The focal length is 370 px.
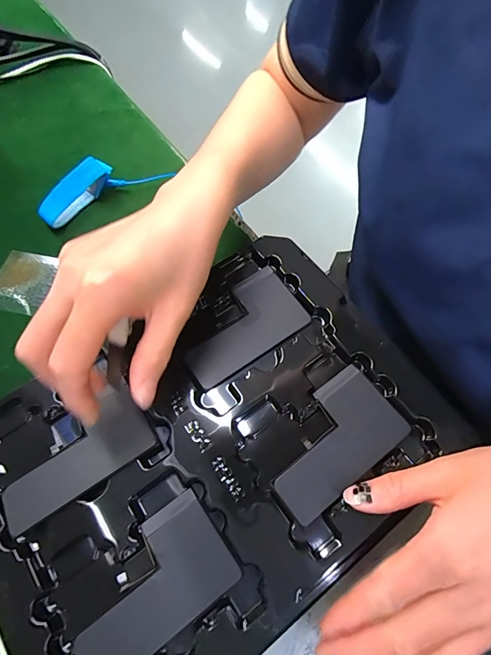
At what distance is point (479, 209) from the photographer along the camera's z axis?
0.612 feet

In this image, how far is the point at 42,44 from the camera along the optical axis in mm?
438

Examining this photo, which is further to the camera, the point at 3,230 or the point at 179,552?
the point at 3,230

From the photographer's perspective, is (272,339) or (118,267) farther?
(272,339)

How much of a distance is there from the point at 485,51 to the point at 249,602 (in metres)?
0.302

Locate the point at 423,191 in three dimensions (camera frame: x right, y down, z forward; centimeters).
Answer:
(9.7, -7.4, 20.3)

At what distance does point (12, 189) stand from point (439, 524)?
0.457 metres

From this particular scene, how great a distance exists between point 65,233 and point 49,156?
10.0 cm

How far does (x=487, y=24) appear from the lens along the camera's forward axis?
0.160m

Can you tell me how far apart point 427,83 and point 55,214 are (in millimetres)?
311

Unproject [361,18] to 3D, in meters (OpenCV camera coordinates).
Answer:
(0.075, -0.200, 0.242)

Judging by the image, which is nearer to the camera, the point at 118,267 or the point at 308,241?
the point at 118,267

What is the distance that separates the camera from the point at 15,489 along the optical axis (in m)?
0.226

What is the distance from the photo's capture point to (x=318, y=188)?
53.2 centimetres

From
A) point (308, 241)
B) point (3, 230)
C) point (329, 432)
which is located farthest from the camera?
point (308, 241)

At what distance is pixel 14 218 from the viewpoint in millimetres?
372

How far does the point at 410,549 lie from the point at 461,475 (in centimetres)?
4.6

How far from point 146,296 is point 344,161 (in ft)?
1.426

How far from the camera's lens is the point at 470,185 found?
0.185 metres

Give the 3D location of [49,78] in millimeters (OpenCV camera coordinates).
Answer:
(-235, -298, 445)

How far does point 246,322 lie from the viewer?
27.9 centimetres

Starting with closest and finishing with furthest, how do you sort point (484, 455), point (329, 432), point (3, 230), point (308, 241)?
point (484, 455) < point (329, 432) < point (3, 230) < point (308, 241)

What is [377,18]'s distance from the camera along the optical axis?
23.2 cm
